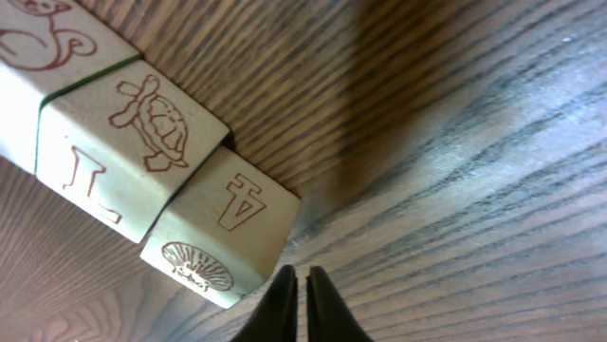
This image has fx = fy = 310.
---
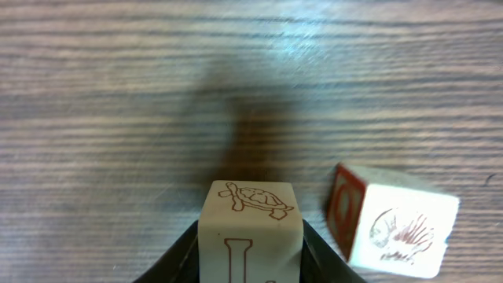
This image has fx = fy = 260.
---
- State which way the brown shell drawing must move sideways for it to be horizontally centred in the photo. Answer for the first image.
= right
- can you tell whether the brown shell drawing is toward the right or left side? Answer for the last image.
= right
